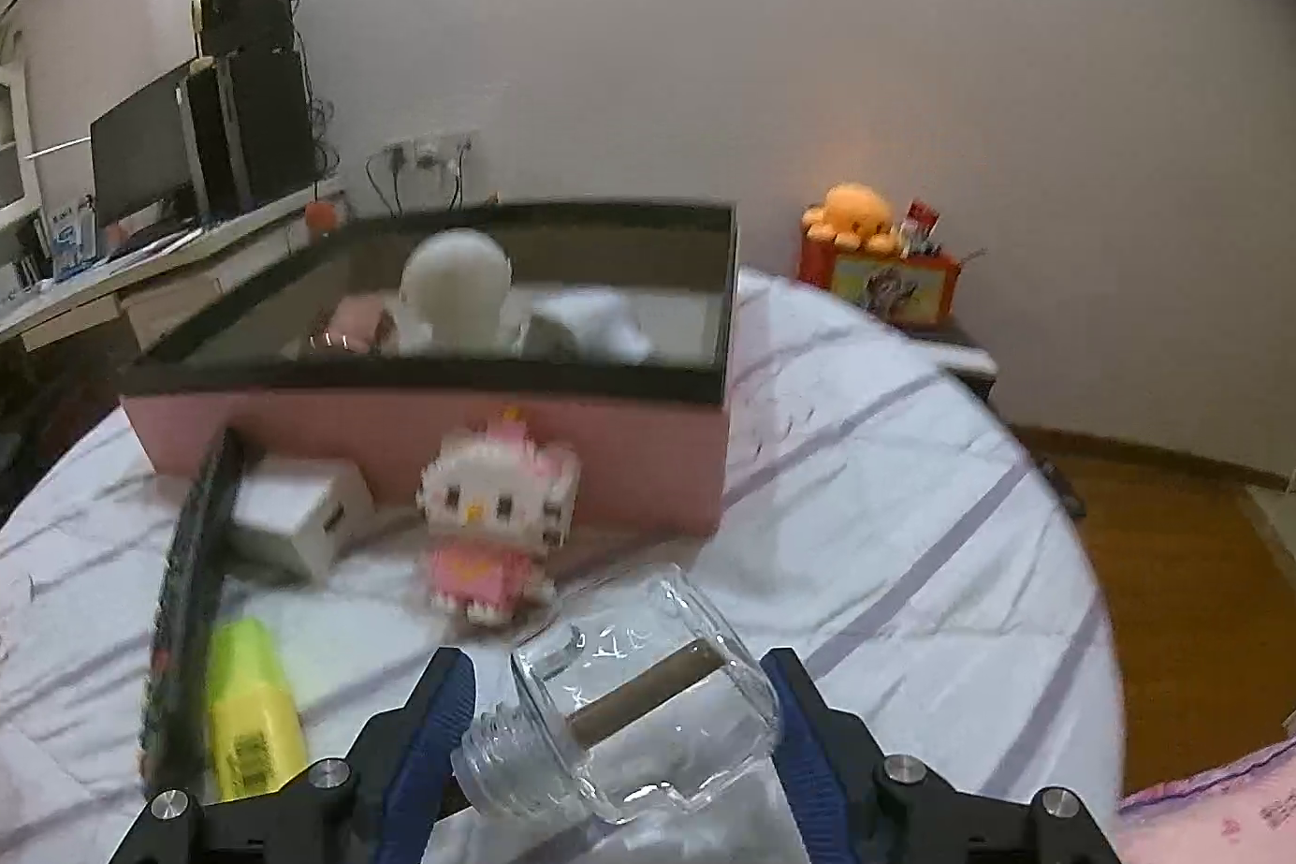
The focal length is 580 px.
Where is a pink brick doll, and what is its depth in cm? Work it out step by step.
Location: (494, 496)
Opposite edges: (468, 617), (515, 418)
Apparent size = sqrt((515 - 468)^2 + (617 - 418)^2) = 204 px
Real size: about 5.7 cm
Distance from the camera = focal length * real size / apparent size = 580 * 5.7 / 204 = 16.2 cm
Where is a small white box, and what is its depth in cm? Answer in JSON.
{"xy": [297, 513], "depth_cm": 16.6}
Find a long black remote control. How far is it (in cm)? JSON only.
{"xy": [172, 724], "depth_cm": 9.9}
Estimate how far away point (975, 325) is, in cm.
120.5
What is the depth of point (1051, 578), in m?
0.151
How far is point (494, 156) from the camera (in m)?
1.097
